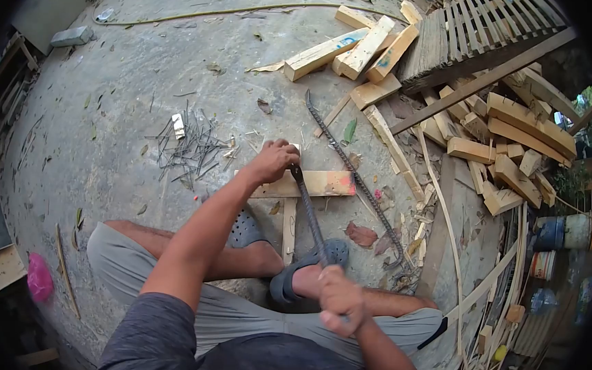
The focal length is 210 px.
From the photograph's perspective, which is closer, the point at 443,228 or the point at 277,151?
the point at 277,151

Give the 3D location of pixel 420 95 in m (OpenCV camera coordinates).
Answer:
(0.587, -0.422, 0.802)

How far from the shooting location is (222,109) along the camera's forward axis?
0.669 metres

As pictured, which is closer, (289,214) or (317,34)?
(289,214)

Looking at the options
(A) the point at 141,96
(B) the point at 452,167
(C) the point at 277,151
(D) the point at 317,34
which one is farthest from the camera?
(D) the point at 317,34

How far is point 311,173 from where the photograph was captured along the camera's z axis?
63.2 centimetres

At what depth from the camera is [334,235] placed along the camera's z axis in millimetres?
692

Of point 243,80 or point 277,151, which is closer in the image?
point 277,151

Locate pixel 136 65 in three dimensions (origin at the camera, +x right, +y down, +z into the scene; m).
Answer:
(-0.707, -0.540, 0.622)

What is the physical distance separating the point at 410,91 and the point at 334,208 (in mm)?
628

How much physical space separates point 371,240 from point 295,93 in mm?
601

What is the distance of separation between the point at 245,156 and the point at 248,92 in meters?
0.236

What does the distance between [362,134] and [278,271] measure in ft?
1.820

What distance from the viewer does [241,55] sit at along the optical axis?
0.706m

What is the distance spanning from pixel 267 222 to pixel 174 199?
320 mm

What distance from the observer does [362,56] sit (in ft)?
2.096

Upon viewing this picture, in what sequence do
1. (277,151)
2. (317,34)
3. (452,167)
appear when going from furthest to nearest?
(317,34)
(452,167)
(277,151)

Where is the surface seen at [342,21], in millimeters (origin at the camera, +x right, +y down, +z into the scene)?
(236, -810, 797)

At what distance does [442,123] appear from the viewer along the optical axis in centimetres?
67.9

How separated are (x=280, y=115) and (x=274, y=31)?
0.439 meters

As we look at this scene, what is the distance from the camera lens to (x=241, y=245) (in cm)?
57.0

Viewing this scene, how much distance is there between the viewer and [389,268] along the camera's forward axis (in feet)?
2.257

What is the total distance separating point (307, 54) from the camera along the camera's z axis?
0.664 m
